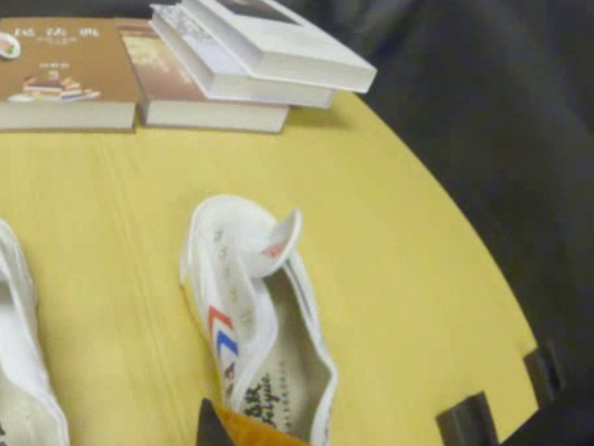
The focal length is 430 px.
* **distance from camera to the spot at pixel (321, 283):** 36.1 centimetres.
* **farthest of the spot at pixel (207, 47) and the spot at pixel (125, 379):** The spot at pixel (207, 47).
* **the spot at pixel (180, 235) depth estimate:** 33.4 centimetres.
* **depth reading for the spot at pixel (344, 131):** 58.7 centimetres.
